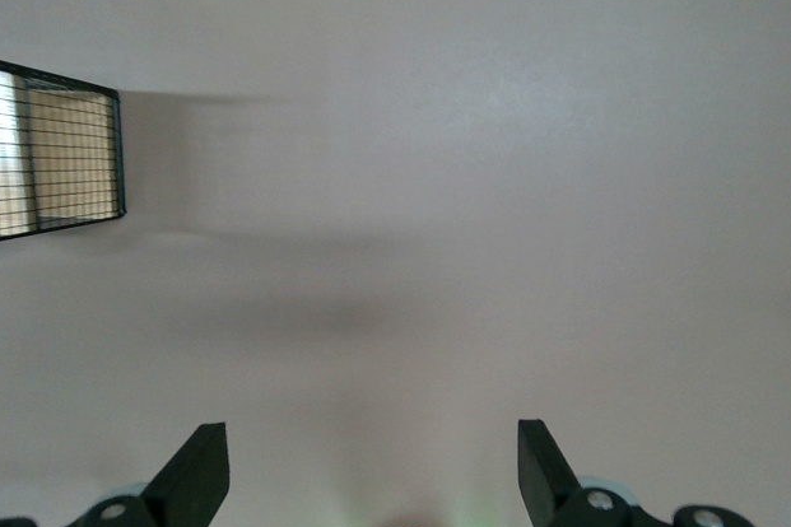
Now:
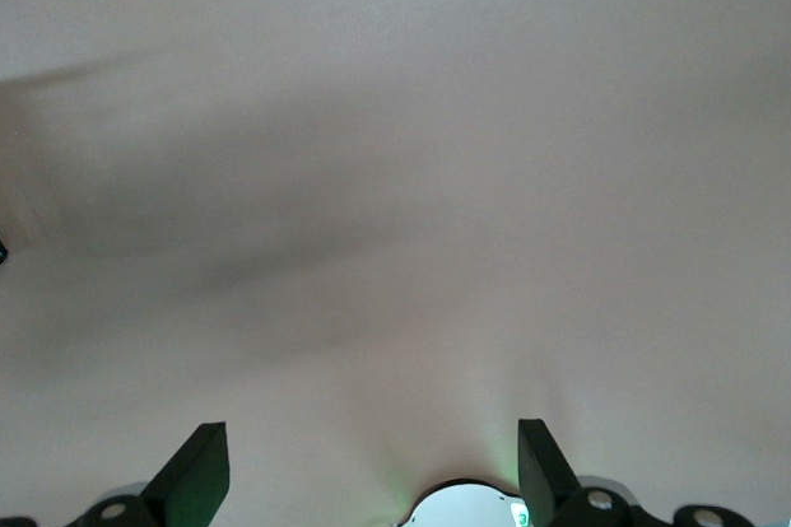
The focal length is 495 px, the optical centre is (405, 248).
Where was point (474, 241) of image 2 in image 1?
[479, 301]
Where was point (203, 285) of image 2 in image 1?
[256, 279]
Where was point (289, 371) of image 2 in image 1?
[299, 373]
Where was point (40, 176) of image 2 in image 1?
[173, 163]
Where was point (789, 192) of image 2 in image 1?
[745, 330]
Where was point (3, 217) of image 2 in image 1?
[135, 185]
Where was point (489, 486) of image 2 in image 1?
out of view
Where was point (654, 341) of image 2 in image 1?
[616, 437]
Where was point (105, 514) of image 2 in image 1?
on the gripper
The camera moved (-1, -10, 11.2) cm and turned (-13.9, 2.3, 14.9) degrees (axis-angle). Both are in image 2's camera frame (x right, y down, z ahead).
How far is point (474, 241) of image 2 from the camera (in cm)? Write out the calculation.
Same point in image 1: (479, 301)
Lens distortion: small
With the camera's turn undone = (479, 301) rotated by (13.9, -2.3, -14.9) degrees = (455, 163)
Disparity in y = 163 - 241 = -78 px
Pixels from centre = 163 - 248 = -85 px
Depth = (focal length * move down - pixels from centre * move ahead) / disparity = (495 * (-10) - (-85) * 11.2) / (-78) = (-4950 - (-952)) / (-78) = -3998 / (-78) = 51.3 cm
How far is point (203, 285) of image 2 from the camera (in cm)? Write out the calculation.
Same point in image 1: (256, 279)
Lens distortion: small
With the camera's turn undone = (256, 279) rotated by (13.9, -2.3, -14.9) degrees = (231, 200)
Disparity in y = 200 - 285 = -85 px
Pixels from centre = 200 - 248 = -48 px
Depth = (focal length * move down - pixels from centre * move ahead) / disparity = (495 * (-10) - (-48) * 11.2) / (-85) = (-4950 - (-537.6)) / (-85) = -4412.4 / (-85) = 51.9 cm
